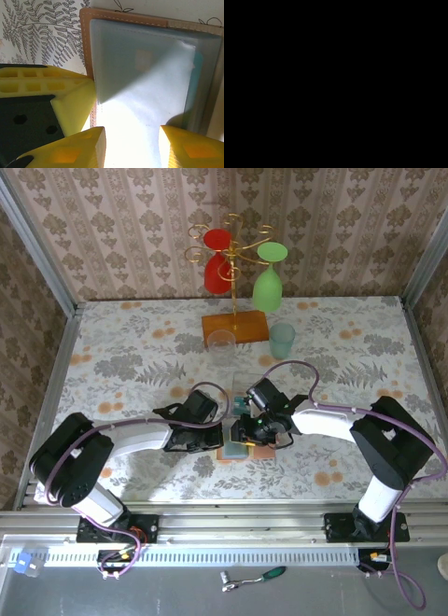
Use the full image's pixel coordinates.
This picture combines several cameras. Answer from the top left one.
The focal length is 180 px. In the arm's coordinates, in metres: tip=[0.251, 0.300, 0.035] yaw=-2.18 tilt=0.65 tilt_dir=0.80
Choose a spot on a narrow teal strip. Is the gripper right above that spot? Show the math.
Narrow teal strip: at (193, 88)
Where the gripper would land: (143, 124)
Error right in the image ≈ 0.025 m
Error up in the image ≈ 0.030 m
Image right, in the arm's axes = (cos(yaw), sin(yaw)) = (cos(-2.18), sin(-2.18)) = (-0.572, -0.820)
Image up, in the arm's axes = (-sin(yaw), cos(yaw)) = (0.820, -0.572)
Move = error right × image right + error up × image up = 0.025 × (-0.572, -0.820) + 0.030 × (0.820, -0.572) = (0.010, -0.038) m
Target = tip + move = (0.251, 0.300) + (0.010, -0.038) = (0.261, 0.262) m
Length of the move = √(0.010² + (-0.038)²) = 0.039 m
Lined up (within 0.02 m)? 0.039 ≥ 0.02, so no
